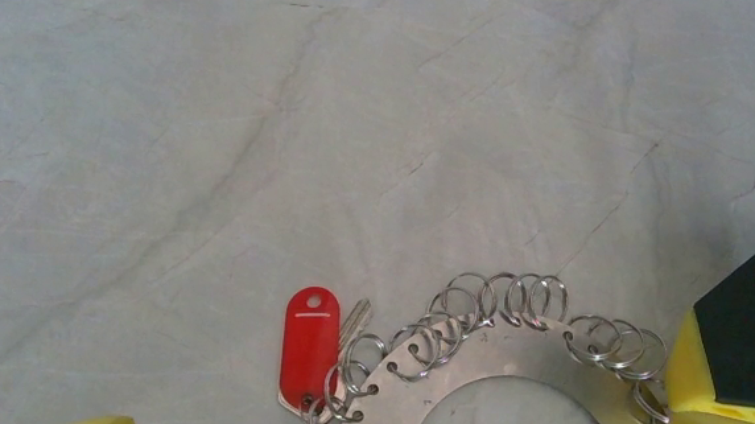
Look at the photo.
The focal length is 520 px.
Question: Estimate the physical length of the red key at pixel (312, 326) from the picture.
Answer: Around 49 millimetres long.

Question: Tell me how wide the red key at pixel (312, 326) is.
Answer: Best guess: 22 millimetres.

